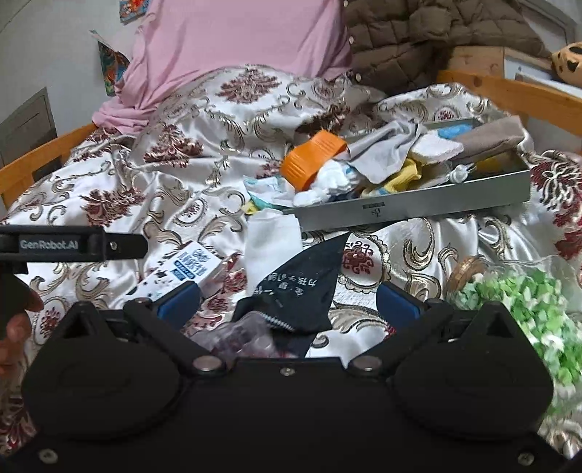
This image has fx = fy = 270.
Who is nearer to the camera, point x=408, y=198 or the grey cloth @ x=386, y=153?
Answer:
Point x=408, y=198 is closest.
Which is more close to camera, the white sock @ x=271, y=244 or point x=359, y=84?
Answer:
That would be the white sock @ x=271, y=244.
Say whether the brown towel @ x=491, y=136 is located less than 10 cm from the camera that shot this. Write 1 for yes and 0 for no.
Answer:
0
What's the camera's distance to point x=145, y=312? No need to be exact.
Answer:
I'd say 8 cm.
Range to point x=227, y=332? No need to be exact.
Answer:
It's roughly 20 cm from the lens.
